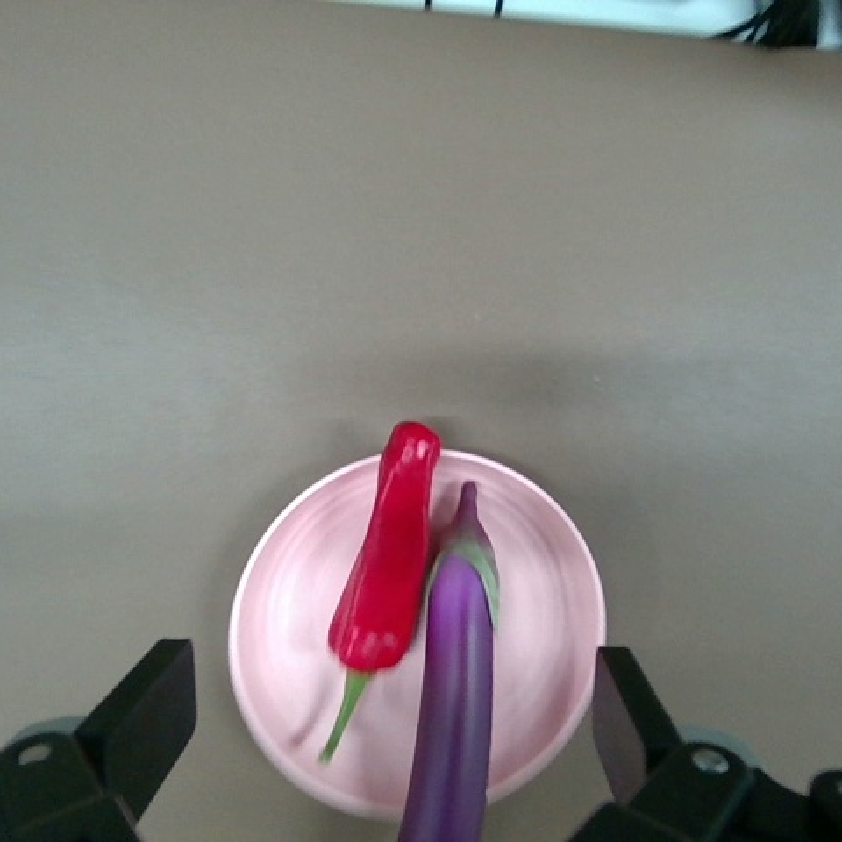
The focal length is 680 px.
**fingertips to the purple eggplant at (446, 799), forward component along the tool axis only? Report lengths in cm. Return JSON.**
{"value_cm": 15.2}

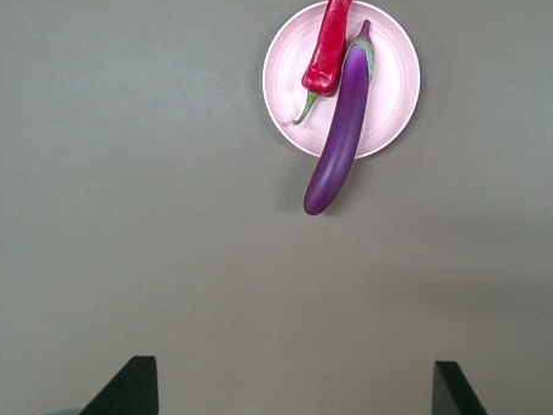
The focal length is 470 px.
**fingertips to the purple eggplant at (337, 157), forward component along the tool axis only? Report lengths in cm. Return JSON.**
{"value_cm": 41.1}

